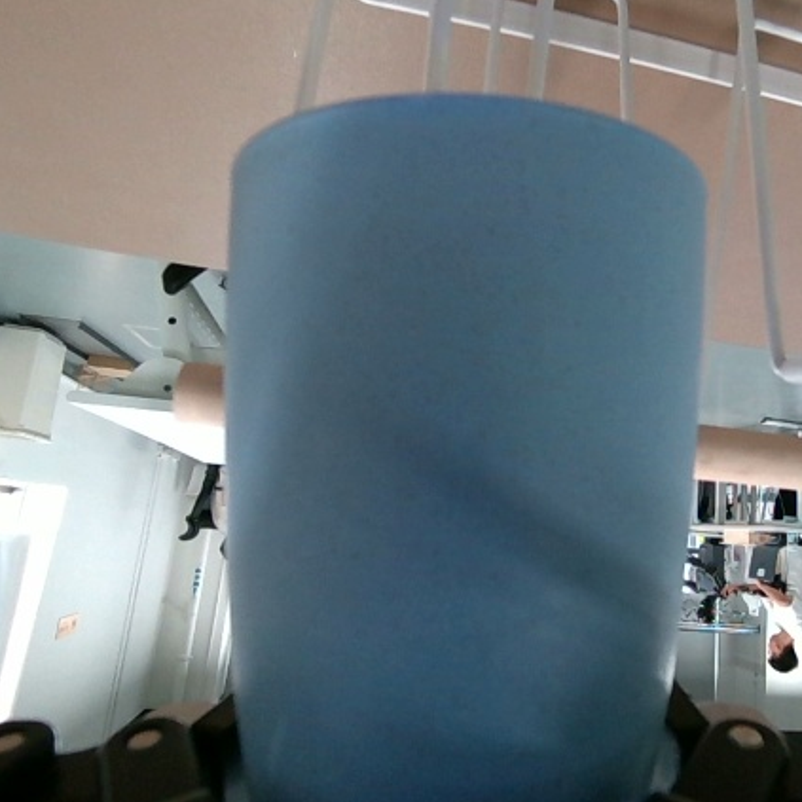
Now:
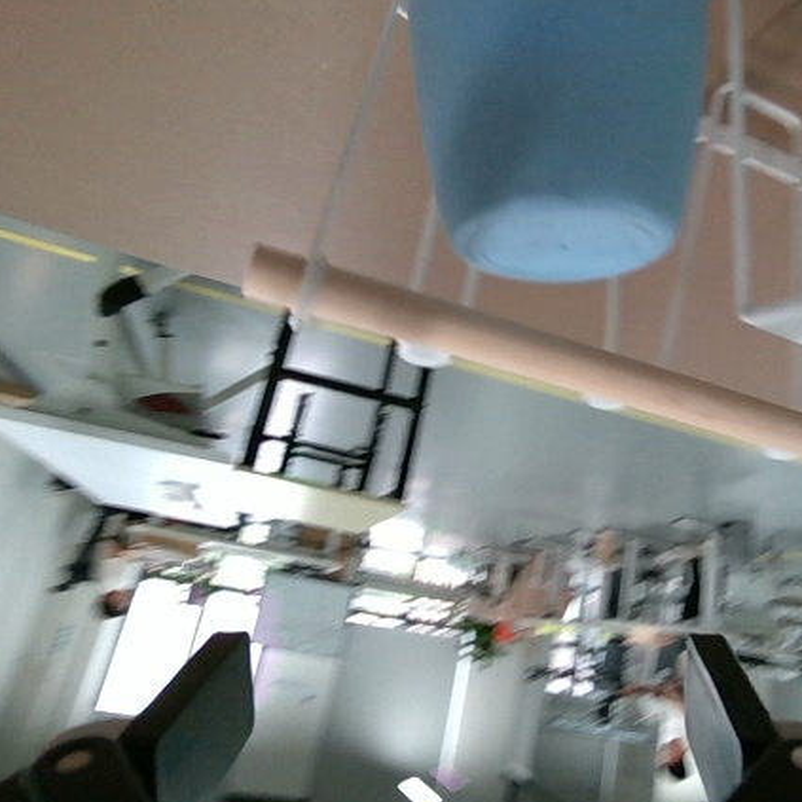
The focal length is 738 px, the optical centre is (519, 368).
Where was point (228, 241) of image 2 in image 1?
hidden
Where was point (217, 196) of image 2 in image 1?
[224, 198]
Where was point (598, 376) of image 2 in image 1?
hidden
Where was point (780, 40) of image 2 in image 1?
out of view
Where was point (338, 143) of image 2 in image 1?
hidden
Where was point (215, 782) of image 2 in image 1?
on the gripper
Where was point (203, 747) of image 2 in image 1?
on the gripper
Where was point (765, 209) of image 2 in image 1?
out of view
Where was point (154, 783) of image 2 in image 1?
on the gripper
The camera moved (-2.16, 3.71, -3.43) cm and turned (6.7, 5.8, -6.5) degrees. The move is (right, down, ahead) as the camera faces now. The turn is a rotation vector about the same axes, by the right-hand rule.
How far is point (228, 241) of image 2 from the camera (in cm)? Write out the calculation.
Match in image 1: hidden, so can't triangulate
Depth by eye ≈ 54.1 cm
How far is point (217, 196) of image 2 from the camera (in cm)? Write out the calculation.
Match in image 1: (224, 198)
Lens distortion: small
Corrected for the turn = (224, 198) rotated by (-6.7, -5.8, 6.5) degrees = (159, 244)
Shift in x = 159 − 217 = -58 px
Pixels from centre = 159 − 519 = -360 px
Depth = (focal length × move right − pixels from centre × move ahead) / shift = (738 × (-2.16) − (-360) × (-3.43)) / (-58) = (-1594.08 − 1234.8) / (-58) = -2828.88 / (-58) = 48.8 cm
